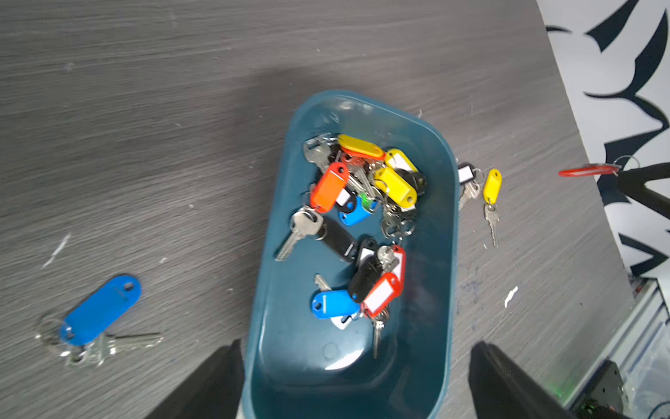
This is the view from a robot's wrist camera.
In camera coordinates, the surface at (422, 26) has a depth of 35.8 cm.
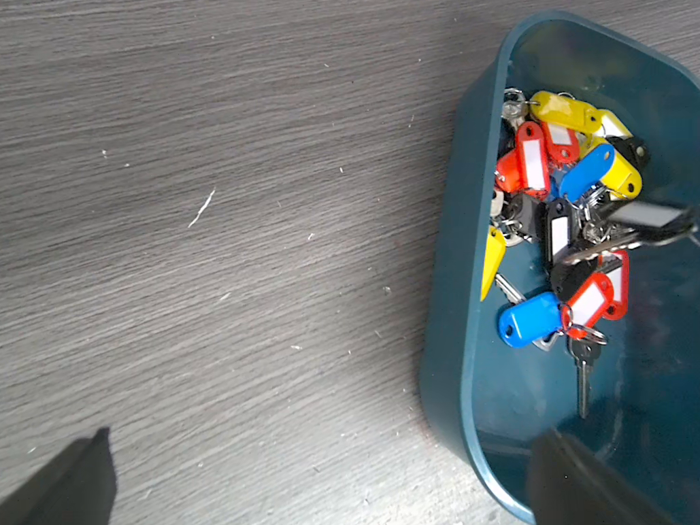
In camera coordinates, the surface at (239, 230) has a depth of 24.4 cm.
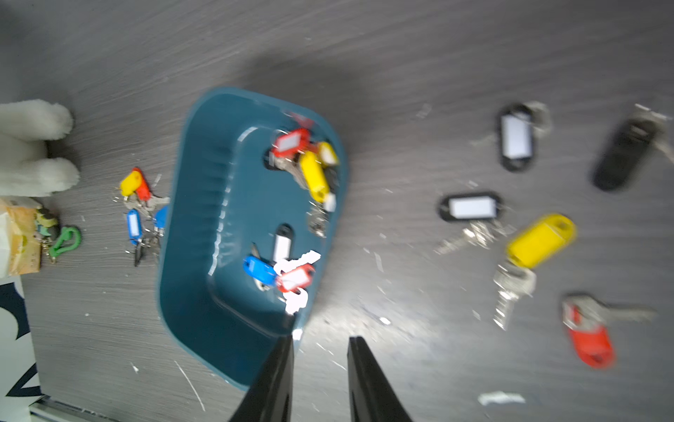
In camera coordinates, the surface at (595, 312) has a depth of 18.2 cm.
